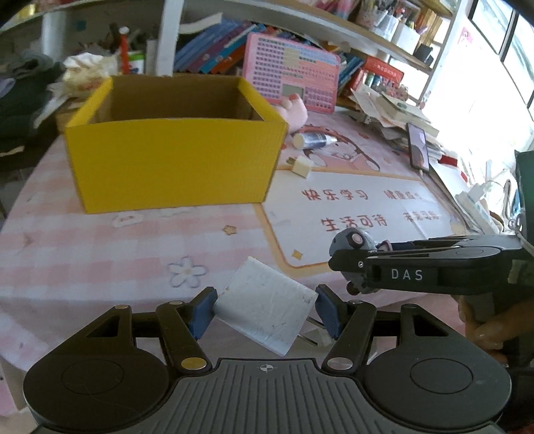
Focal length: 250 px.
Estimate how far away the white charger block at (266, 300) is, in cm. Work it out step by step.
Physical size ≈ 3.9 cm
Edges: (246, 336), (282, 274)
Apparent size = √((282 − 246)² + (336 − 274)²) = 72 px
Depth = focal length × physical size / apparent size = 250 × 3.9 / 72 = 13.5 cm
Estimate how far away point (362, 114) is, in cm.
78.3
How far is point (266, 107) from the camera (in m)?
0.297
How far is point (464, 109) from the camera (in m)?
1.026
